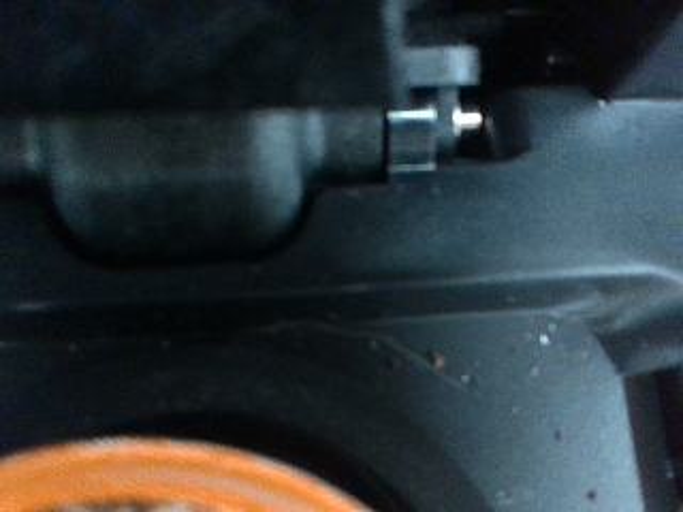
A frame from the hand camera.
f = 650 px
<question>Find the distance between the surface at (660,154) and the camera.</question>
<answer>around 6.6 cm</answer>
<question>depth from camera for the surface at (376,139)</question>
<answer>around 6.1 cm</answer>
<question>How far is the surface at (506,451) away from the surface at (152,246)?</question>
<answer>around 4.0 cm</answer>
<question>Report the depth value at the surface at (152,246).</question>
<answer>around 5.9 cm</answer>
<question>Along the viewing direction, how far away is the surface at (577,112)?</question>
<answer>around 6.6 cm</answer>
